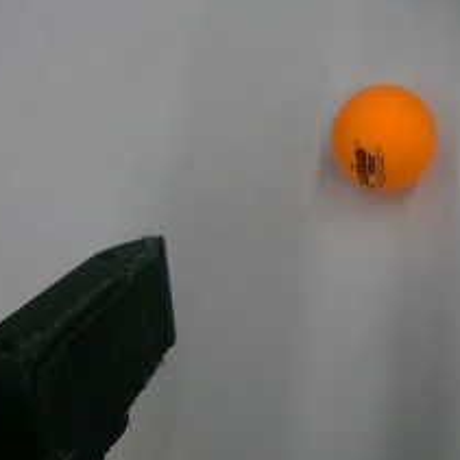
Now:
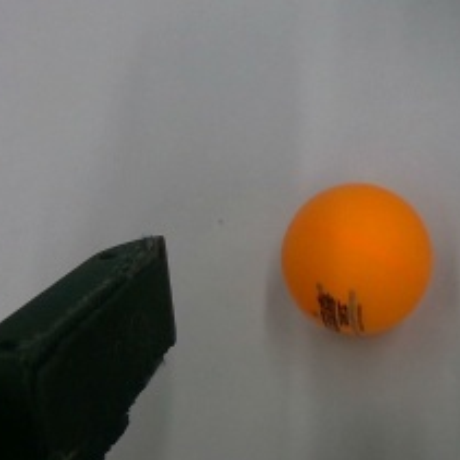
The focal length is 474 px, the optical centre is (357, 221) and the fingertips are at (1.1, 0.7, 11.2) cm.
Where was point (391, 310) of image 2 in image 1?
[406, 168]
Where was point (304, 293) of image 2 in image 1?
[345, 151]
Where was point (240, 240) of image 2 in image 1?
[300, 135]
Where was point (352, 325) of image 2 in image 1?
[376, 174]
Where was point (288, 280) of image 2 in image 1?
[335, 144]
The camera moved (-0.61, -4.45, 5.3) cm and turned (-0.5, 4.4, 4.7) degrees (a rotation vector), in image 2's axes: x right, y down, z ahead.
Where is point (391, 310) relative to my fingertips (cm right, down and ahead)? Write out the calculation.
Match in image 1: (406, 168)
Lens distortion: small
Corrected for the turn = (406, 168) rotated by (0.5, -4.4, -4.7) degrees = (365, 162)
Disparity in y = 162 - 310 = -148 px
Pixels from centre = 162 - 221 = -59 px
Depth = (focal length * move down - pixels from centre * move ahead) / disparity = (474 * (-4.45) - (-59) * 5.3) / (-148) = (-2109.3 - (-312.7)) / (-148) = -1796.6 / (-148) = 12.1 cm
Right of the camera = (x - centre x) * depth / focal length = (391 - 357) * 12.1 / 474 = 0.9 cm
Down from the camera = (y - centre y) * depth / focal length = (310 - 221) * 12.1 / 474 = 2.3 cm
From the fingertips = (right, down, depth) - fingertips = (0.9, 2.3, 12.1) - (1.1, 0.7, 11.2) = (-0.2, 1.6, 0.9) cm
Between the fingers? no
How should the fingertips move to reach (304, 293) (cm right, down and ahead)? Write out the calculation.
Match in image 1: (345, 151)
Lens distortion: small
Corrected for the turn = (345, 151) rotated by (0.5, -4.4, -4.7) degrees = (303, 149)
Disparity in y = 149 - 293 = -144 px
Pixels from centre = 149 - 221 = -72 px
Depth = (focal length * move down - pixels from centre * move ahead) / disparity = (474 * (-4.45) - (-72) * 5.3) / (-144) = (-2109.3 - (-381.6)) / (-144) = -1727.7 / (-144) = 12.0 cm
Right of the camera = (x - centre x) * depth / focal length = (304 - 357) * 12.0 / 474 = -1.3 cm
Down from the camera = (y - centre y) * depth / focal length = (293 - 221) * 12.0 / 474 = 1.8 cm
From the fingertips = (right, down, depth) - fingertips = (-1.3, 1.8, 12.0) - (1.1, 0.7, 11.2) = (-2.4, 1.1, 0.8) cm
Between the fingers? maybe
